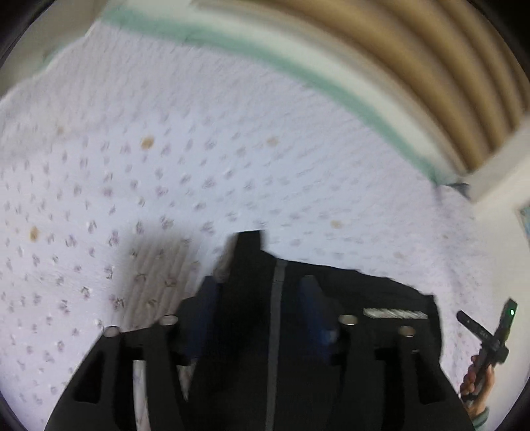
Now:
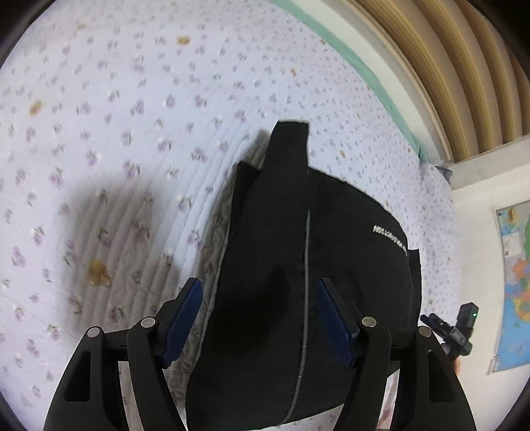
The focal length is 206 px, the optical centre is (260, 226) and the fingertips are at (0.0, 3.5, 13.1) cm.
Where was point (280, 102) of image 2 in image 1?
[258, 187]
